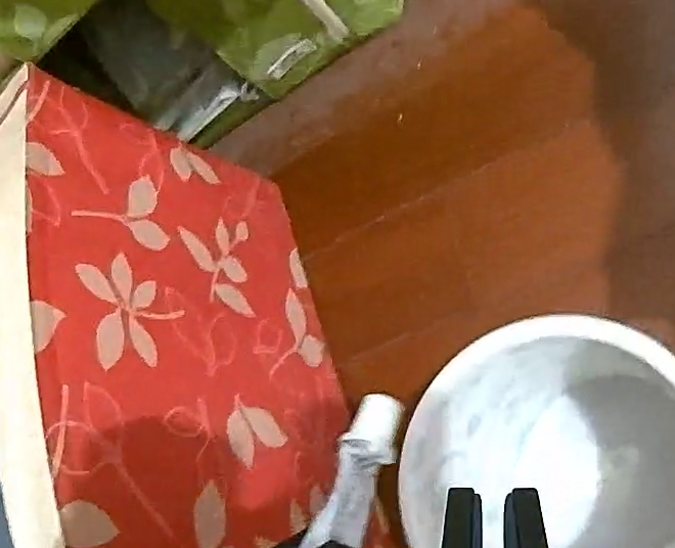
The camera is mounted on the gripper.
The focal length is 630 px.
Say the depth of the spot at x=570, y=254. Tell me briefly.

I'd say 50.3 cm.

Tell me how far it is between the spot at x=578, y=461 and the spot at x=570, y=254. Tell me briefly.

Best guess: 17.4 cm.

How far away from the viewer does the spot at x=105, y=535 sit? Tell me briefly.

Roughly 31.3 cm.

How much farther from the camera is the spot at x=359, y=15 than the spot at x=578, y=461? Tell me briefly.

The spot at x=359, y=15 is farther by 19.6 cm.

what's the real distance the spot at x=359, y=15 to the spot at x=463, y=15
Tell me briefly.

About 11.2 cm, straight-line.

